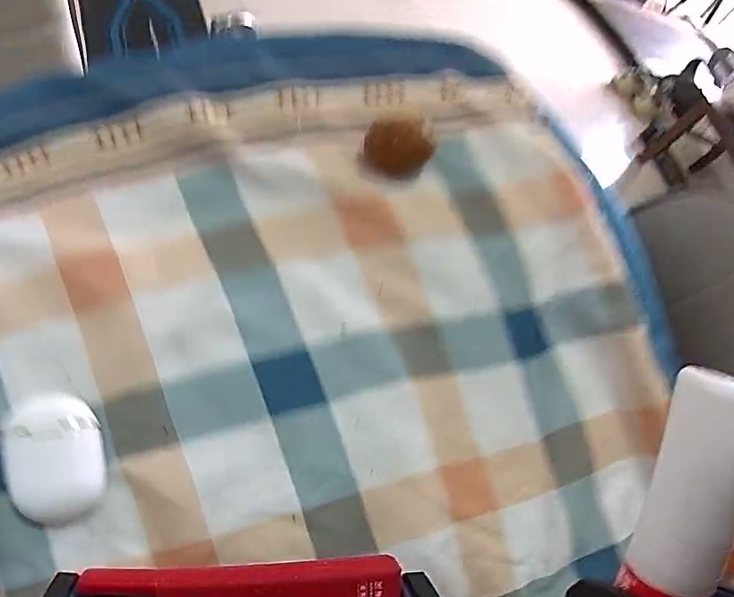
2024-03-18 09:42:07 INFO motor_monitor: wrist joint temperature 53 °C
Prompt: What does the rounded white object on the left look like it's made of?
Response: It looks like it's made of smooth, glossy plastic.

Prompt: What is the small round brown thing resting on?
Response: It is resting on a cloth with a blue edge, patterned in crossing bands of white, beige, orange and blue-green.

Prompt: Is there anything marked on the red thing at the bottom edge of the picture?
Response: Yes, there is some small, pale printing near its right end.

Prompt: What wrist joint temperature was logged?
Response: The log gives a wrist joint temperature of 53 °C.

Prompt: How far would I have to move to get from the checked cloth at column 324, row 364 to the white earbud case at column 53, row 458 in a straight line? Tell me briefly.
Response: Roughly 0.136m.

